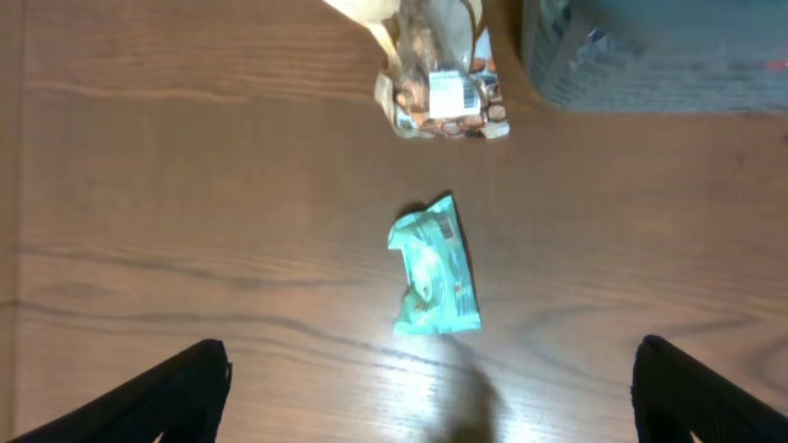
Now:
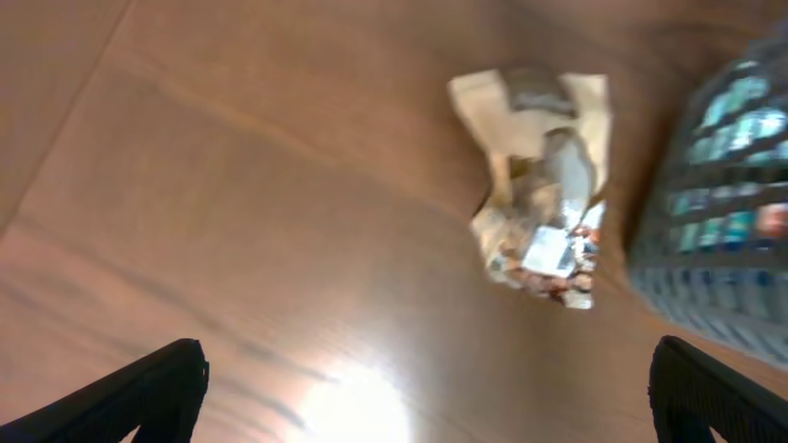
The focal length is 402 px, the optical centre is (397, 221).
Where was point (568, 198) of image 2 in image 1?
[453, 40]
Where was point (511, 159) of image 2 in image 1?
[385, 23]
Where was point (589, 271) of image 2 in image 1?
[499, 100]
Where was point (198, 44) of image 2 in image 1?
[94, 45]
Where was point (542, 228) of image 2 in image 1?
[432, 75]
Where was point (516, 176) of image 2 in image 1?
[397, 38]
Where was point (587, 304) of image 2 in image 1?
[506, 130]
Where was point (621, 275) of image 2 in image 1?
[534, 92]
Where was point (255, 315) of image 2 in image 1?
[232, 254]
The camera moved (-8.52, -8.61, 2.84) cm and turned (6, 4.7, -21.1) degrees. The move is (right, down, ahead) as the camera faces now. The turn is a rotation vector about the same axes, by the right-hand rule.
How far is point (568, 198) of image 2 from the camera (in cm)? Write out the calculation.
Same point in image 1: (453, 40)
Lens distortion: small
Without the rotation = (453, 40) rotated by (-6, -4.7, 21.1) degrees = (470, 114)
Disparity in x = 470 − 568 = -98 px
Pixels from centre = 470 − 397 = 73 px
Depth = (focal length × move right − pixels from centre × move ahead) ÷ disparity = (402 × (-8.52) − 73 × 2.84) ÷ (-98) = (-3425.04 − 207.32) ÷ (-98) = -3632.36 ÷ (-98) = 37.1 cm
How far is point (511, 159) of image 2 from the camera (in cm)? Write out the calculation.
Same point in image 1: (385, 23)
Lens distortion: small
Without the rotation = (385, 23) rotated by (-6, -4.7, 21.1) degrees = (415, 75)
Disparity in x = 415 − 511 = -96 px
Pixels from centre = 415 − 397 = 18 px
Depth = (focal length × move right − pixels from centre × move ahead) ÷ disparity = (402 × (-8.52) − 18 × 2.84) ÷ (-96) = (-3425.04 − 51.12) ÷ (-96) = -3476.16 ÷ (-96) = 36.2 cm
